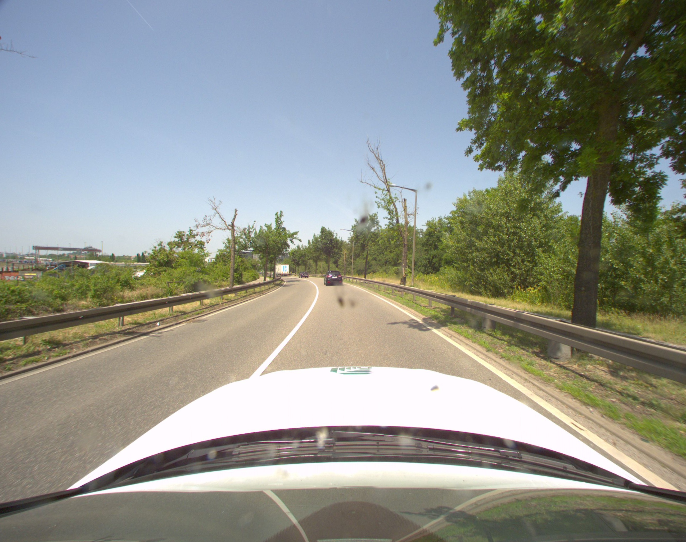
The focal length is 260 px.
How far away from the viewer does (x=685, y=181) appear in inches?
432

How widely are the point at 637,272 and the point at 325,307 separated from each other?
10.6 m

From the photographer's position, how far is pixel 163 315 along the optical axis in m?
8.27

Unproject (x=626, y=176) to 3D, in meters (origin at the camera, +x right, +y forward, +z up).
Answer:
(5.85, 5.39, 1.92)

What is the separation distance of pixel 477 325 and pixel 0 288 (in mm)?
13725

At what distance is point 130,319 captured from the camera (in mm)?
7639

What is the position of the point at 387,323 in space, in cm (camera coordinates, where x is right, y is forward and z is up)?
(117, 761, -157)

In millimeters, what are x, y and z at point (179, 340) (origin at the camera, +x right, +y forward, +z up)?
(-3964, 6033, -1639)

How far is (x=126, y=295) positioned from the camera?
11594mm

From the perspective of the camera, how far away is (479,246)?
1445 centimetres

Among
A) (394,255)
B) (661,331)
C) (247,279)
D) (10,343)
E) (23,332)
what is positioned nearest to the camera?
(23,332)

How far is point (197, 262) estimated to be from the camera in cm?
2209

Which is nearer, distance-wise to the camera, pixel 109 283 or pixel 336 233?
pixel 109 283

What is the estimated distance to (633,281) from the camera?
8649mm

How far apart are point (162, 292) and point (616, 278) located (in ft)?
66.6

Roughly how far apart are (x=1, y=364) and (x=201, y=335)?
119 inches

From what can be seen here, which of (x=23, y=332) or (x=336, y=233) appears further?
(x=336, y=233)

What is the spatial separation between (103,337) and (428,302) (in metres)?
9.94

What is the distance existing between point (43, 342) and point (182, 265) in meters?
20.3

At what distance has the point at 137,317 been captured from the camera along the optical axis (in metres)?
8.22

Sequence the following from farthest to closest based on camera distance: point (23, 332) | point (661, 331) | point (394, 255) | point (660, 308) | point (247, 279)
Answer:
point (394, 255) > point (247, 279) > point (660, 308) > point (661, 331) > point (23, 332)

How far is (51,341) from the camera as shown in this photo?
198 inches

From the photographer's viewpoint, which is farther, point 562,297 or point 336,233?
point 336,233
